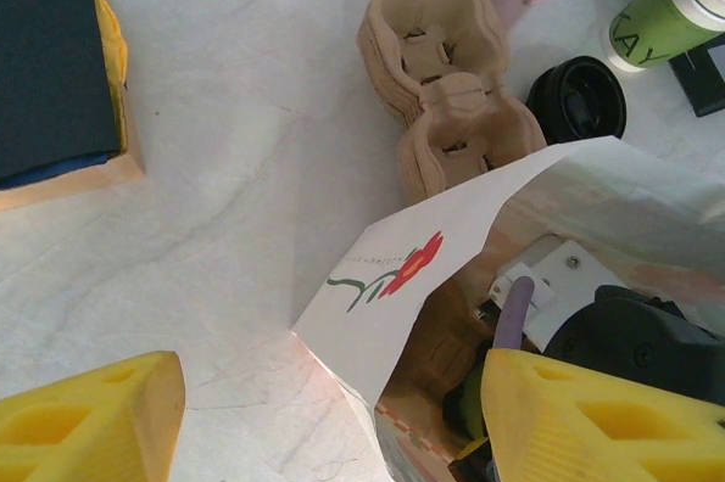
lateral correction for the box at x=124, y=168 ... Left: 15.6 centimeters.
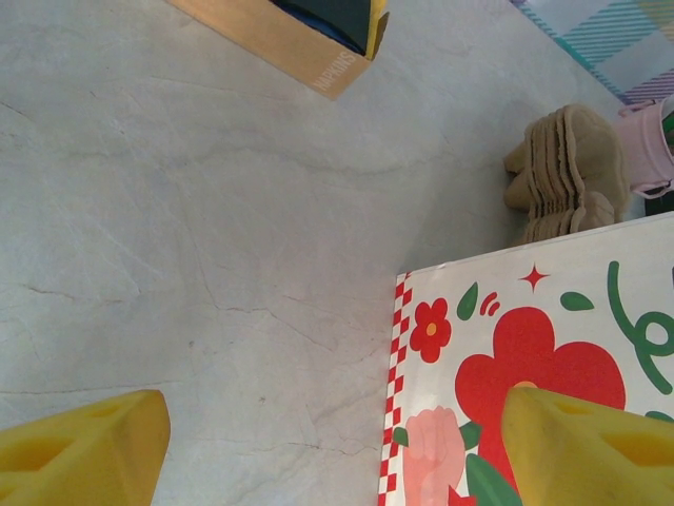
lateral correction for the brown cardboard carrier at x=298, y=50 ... Left: 2.4 centimeters.
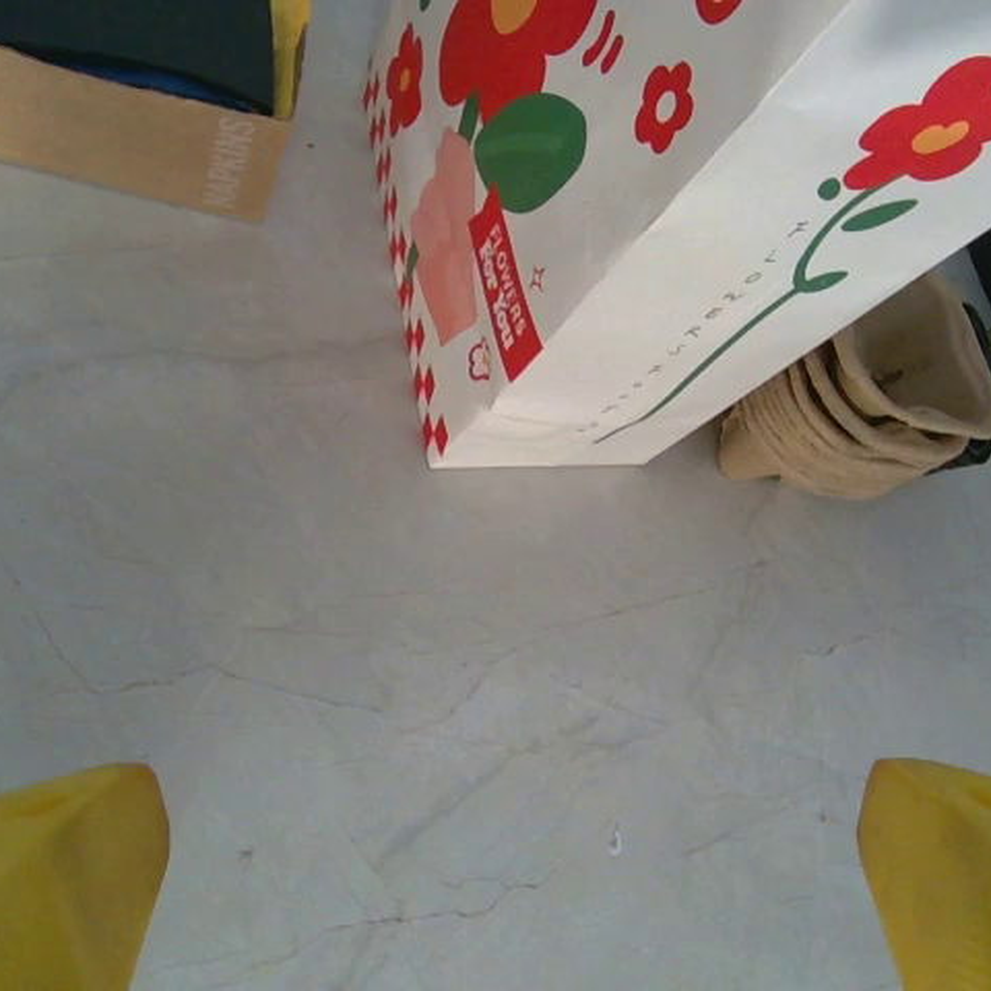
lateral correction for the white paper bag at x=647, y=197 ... Right: 3.7 centimeters.
